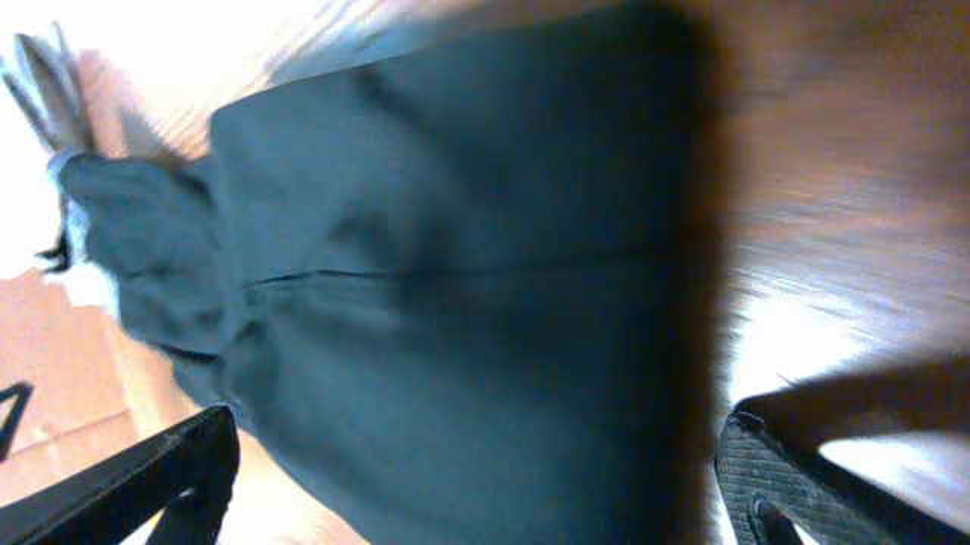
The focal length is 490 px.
* **fingertip centering move for the black fabric at (x=490, y=262):** right 0.002 metres, up 0.027 metres
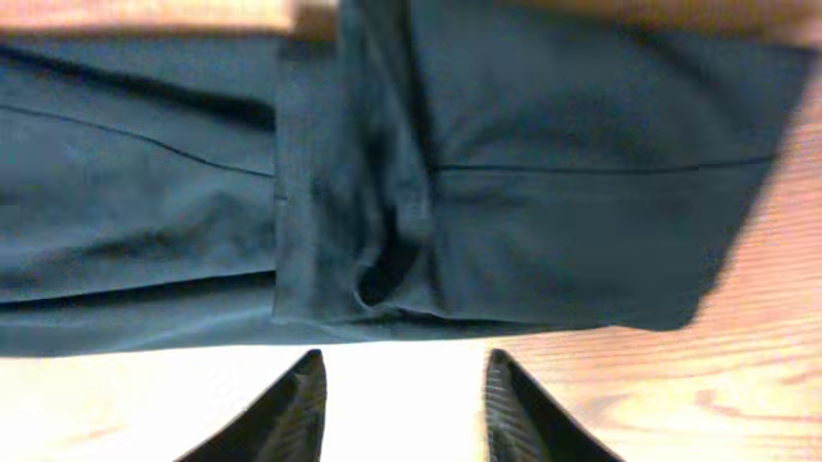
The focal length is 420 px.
* **fingertip centering move for the black cloth at (x=475, y=172):** right 0.029 metres, up 0.019 metres
